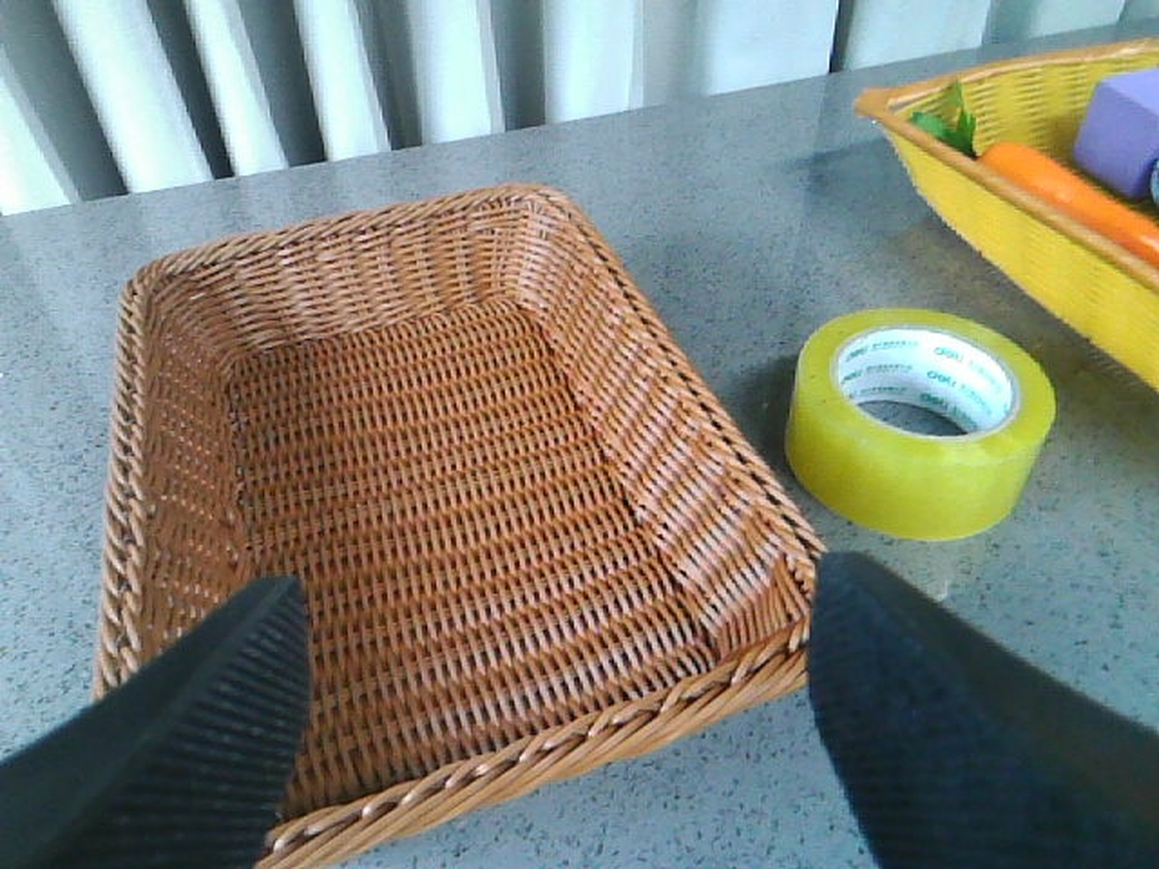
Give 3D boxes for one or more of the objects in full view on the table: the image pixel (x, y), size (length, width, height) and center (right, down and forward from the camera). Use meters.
yellow tape roll: [881, 477], [0.105, 0.105, 0.049], [0.155, -0.006, 0.419] m

